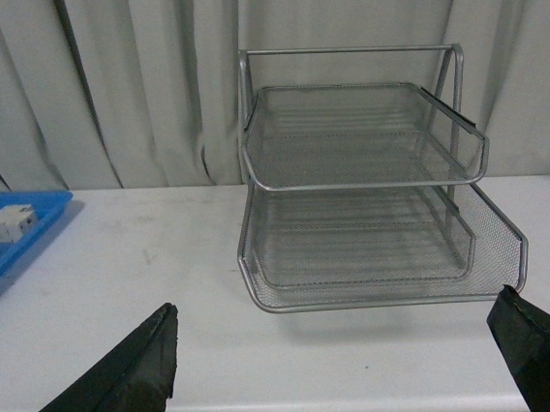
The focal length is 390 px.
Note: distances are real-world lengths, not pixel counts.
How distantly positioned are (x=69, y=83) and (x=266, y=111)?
1.098ft

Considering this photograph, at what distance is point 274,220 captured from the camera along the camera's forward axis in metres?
0.64

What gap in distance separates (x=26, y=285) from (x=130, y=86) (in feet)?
1.16

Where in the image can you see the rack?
(365, 187)

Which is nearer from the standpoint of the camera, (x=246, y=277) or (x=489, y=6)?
(x=246, y=277)

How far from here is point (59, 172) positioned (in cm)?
77.1

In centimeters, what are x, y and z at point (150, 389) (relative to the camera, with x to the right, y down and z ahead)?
(-2.7, 3.9, 8.2)

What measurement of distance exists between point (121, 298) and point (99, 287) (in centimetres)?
4.4

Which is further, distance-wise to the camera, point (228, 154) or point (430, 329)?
point (228, 154)

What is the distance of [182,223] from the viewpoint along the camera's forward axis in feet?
2.16

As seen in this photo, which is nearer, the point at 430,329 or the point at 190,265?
the point at 430,329

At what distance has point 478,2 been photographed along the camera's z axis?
585mm

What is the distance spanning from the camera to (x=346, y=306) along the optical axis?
33.8 cm

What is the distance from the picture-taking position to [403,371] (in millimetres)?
379

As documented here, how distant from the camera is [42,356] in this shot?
1.404 ft

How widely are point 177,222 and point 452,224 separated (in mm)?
429

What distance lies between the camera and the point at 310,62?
646 mm

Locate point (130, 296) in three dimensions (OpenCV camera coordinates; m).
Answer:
(-0.189, 0.119, 0.506)
